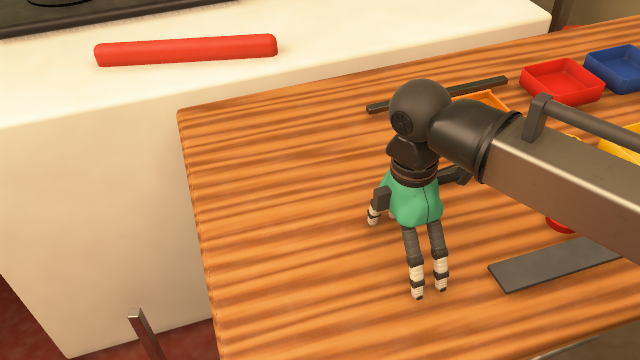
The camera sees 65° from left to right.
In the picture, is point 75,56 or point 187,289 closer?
point 75,56

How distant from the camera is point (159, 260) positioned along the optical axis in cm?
145.5

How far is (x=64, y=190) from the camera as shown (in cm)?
120.4

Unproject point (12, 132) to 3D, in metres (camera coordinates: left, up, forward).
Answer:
(0.657, 0.101, 1.071)

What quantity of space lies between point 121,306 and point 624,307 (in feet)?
4.421

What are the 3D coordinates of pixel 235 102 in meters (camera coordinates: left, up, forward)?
(0.181, 0.166, 1.074)

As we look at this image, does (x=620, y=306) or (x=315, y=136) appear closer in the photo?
(x=620, y=306)

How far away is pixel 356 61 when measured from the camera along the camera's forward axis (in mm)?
1221

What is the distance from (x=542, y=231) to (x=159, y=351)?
1063mm

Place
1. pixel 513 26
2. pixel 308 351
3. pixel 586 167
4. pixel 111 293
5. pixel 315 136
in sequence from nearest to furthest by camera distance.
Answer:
pixel 586 167 < pixel 308 351 < pixel 315 136 < pixel 513 26 < pixel 111 293

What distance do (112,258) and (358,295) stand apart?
0.936 metres

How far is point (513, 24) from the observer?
1.298 meters

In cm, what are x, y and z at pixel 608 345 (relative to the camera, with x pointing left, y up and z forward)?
(-70.0, -40.2, 121.7)

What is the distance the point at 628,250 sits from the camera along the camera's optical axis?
0.443 metres

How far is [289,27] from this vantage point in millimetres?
1323

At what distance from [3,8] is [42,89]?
1.493 feet

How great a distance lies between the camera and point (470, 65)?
3.757ft

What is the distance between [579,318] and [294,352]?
0.379m

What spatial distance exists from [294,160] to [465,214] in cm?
31.8

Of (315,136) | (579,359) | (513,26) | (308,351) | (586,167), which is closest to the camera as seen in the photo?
(586,167)

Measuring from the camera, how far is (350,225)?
0.802m

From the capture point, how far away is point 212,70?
1176mm

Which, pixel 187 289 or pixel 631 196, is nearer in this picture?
pixel 631 196
